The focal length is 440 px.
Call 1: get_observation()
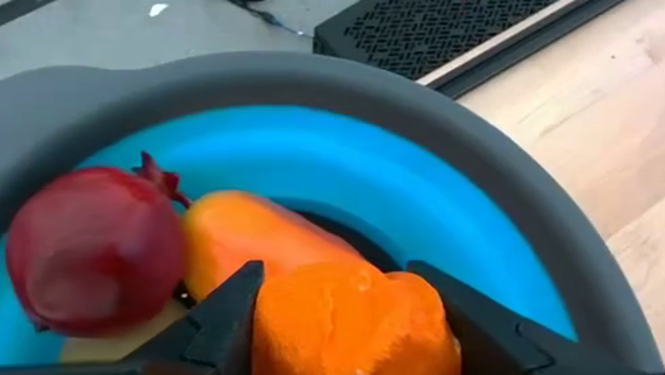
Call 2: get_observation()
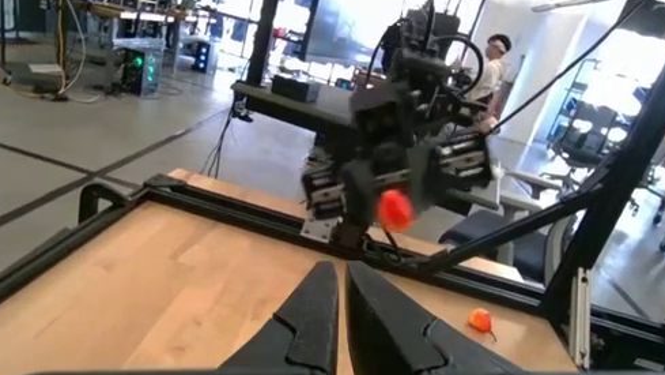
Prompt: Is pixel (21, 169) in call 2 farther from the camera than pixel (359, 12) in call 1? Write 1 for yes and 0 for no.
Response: 1

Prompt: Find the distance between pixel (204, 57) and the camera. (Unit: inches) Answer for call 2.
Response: 232.4

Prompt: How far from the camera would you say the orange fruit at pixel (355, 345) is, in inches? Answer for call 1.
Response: 2.9

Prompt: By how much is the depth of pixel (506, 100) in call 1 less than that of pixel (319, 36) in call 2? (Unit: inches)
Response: 27.5

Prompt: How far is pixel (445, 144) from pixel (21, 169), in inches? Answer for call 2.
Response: 110.9

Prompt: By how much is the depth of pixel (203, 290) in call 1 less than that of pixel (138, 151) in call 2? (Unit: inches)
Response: 120.7

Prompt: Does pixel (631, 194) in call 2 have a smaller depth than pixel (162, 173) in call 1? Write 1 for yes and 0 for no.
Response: 0

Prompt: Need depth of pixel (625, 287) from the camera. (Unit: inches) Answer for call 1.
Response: 4.8

